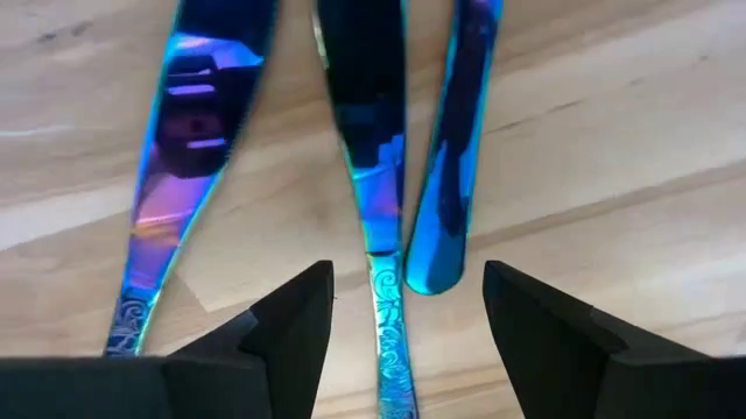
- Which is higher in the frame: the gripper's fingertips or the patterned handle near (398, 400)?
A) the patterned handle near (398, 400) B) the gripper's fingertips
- B) the gripper's fingertips
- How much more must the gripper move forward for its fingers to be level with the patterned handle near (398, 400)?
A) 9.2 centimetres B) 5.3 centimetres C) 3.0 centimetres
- C) 3.0 centimetres
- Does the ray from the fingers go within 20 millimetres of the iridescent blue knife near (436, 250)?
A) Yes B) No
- A) Yes
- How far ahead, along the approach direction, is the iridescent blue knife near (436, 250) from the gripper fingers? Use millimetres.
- 14 millimetres.
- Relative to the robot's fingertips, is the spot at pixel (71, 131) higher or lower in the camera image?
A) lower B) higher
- B) higher
